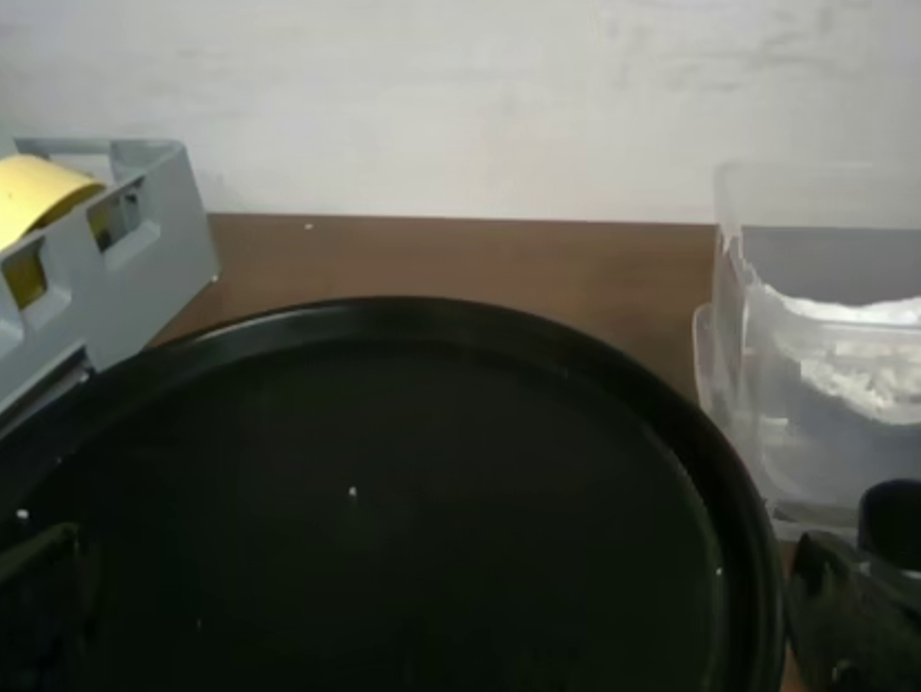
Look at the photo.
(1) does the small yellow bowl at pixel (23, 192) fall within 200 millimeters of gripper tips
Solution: No.
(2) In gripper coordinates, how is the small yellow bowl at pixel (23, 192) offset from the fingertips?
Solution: Left by 236 millimeters, down by 41 millimeters, forward by 319 millimeters.
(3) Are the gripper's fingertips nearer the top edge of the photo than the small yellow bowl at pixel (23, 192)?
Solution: No.
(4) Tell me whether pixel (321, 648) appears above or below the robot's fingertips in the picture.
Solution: Below.
